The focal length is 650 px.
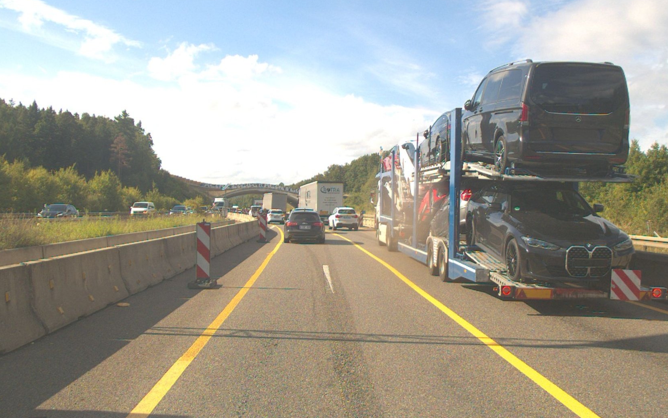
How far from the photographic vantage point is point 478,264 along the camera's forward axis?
11.8 m

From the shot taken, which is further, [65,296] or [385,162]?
[385,162]

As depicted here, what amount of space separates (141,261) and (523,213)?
7.02 m

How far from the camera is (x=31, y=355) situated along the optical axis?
6.72m

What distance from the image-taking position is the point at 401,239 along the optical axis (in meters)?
23.5

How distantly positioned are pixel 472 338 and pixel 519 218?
3.17m

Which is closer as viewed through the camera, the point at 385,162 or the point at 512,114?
the point at 512,114

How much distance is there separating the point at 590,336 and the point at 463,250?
495 centimetres

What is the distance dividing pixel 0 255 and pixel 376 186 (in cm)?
2083

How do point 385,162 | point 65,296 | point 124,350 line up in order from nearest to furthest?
point 124,350 < point 65,296 < point 385,162

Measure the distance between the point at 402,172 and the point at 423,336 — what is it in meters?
14.7

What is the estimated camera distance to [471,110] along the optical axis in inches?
519

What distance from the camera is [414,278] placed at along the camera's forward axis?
1472cm

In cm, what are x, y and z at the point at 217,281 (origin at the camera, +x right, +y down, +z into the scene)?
(-231, 136, 1285)

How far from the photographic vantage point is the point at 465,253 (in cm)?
1368

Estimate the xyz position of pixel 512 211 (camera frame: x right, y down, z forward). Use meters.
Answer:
(3.02, 0.04, 11.02)

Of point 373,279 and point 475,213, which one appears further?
point 373,279

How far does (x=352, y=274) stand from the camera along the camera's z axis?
604 inches

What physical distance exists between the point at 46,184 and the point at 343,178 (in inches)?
1173

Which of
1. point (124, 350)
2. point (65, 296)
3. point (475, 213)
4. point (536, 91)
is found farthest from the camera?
point (475, 213)

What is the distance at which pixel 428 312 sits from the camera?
9902 millimetres

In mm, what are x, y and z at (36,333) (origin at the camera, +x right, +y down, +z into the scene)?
(-3305, 1316, 7256)

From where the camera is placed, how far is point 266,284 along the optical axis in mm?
12989
